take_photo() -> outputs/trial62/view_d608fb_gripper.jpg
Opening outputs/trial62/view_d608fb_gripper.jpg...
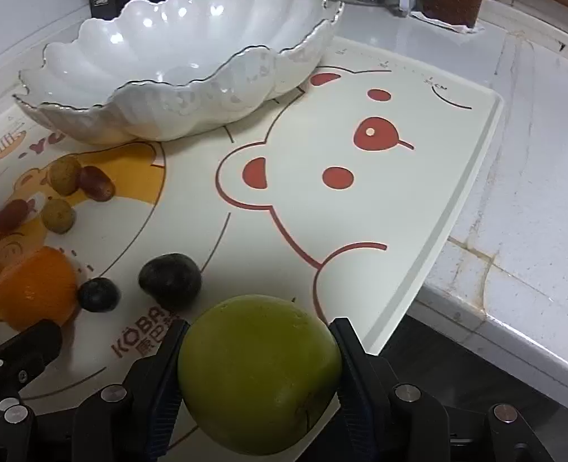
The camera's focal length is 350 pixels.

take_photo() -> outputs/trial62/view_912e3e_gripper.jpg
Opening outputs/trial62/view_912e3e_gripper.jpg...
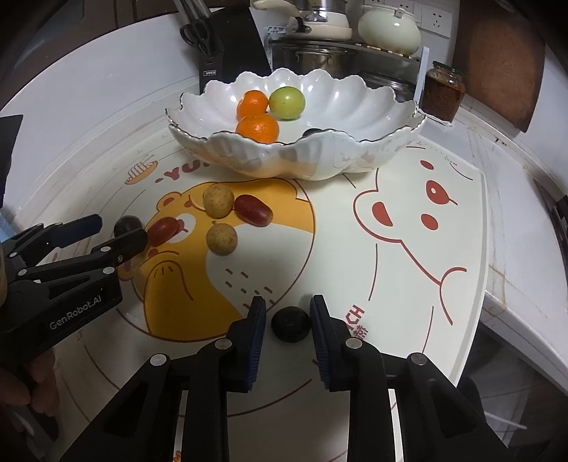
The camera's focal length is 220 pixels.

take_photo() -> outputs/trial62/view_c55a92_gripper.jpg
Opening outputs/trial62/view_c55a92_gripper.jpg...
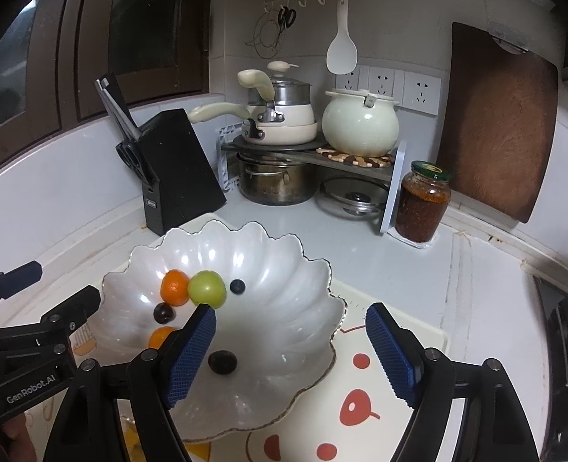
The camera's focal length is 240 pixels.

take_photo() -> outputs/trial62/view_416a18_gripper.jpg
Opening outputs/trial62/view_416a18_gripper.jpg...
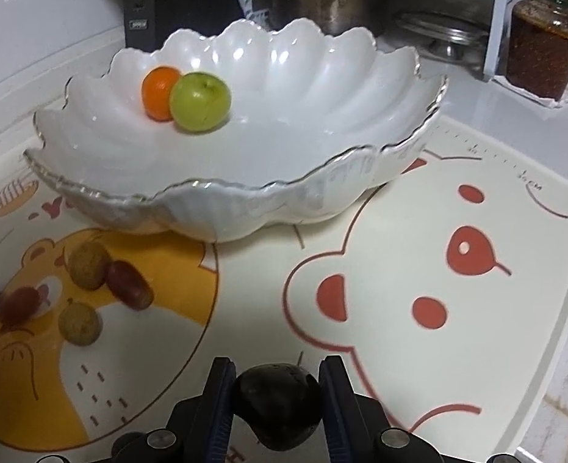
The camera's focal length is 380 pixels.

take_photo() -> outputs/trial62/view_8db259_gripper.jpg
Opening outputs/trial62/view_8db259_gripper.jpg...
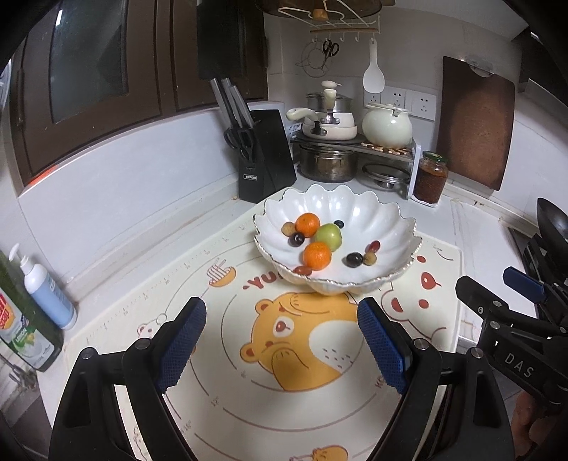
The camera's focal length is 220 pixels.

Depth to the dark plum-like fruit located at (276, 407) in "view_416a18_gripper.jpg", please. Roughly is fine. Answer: ~4 inches
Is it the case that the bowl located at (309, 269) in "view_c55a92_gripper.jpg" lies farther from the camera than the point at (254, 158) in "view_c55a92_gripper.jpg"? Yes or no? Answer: No
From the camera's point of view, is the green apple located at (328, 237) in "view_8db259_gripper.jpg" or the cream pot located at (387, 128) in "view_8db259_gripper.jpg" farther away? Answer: The cream pot
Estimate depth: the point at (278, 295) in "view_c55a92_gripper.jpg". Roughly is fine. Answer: ~12 inches
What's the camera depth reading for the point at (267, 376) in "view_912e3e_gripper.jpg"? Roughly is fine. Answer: ~4 inches
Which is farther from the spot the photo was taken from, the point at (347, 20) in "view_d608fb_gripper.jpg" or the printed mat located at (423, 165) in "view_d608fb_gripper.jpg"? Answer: The point at (347, 20) in "view_d608fb_gripper.jpg"
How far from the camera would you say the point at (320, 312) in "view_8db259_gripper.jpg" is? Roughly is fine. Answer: ~12 inches
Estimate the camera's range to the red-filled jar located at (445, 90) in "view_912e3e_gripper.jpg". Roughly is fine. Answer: ~12 inches
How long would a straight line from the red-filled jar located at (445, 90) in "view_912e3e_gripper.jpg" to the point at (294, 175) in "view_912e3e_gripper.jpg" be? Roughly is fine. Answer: ~18 inches
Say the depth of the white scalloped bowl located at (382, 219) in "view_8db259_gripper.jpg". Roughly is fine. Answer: ~16 inches
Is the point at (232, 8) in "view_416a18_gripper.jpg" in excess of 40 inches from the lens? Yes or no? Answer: No
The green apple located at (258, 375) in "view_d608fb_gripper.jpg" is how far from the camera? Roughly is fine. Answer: ~3 inches
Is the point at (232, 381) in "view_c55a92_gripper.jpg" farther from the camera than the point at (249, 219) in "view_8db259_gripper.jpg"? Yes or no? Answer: No
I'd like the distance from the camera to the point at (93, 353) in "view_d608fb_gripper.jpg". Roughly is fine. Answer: ~6 inches
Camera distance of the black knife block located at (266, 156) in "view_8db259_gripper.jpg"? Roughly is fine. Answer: ~19 inches
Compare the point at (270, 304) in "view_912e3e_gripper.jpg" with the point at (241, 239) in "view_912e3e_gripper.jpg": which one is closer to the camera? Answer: The point at (270, 304) in "view_912e3e_gripper.jpg"
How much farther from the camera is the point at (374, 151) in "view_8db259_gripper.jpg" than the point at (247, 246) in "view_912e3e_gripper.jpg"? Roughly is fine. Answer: 15 inches
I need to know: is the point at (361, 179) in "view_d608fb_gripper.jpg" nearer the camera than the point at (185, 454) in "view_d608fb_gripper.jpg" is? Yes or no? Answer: No
